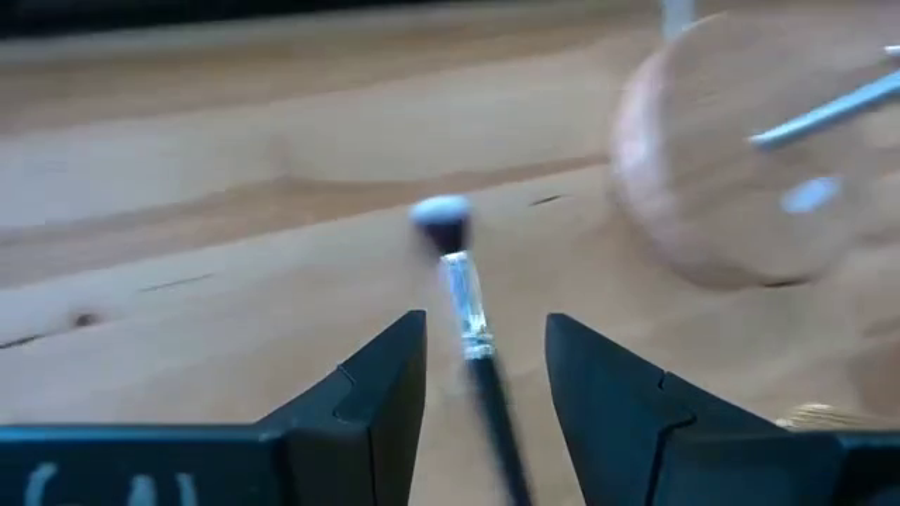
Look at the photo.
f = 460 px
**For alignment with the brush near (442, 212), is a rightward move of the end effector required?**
No

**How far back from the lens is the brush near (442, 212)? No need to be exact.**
20 cm, roughly.

